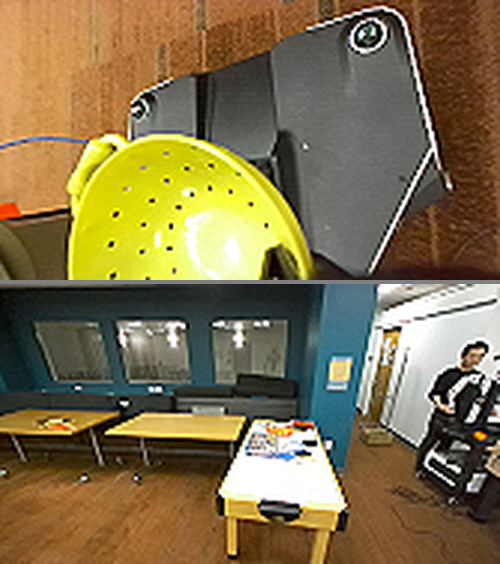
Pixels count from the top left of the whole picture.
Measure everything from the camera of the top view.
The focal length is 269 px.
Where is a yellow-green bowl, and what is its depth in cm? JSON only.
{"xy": [183, 213], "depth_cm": 15.7}
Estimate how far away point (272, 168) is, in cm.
45.9
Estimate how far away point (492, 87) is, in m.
0.566
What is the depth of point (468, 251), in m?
0.565
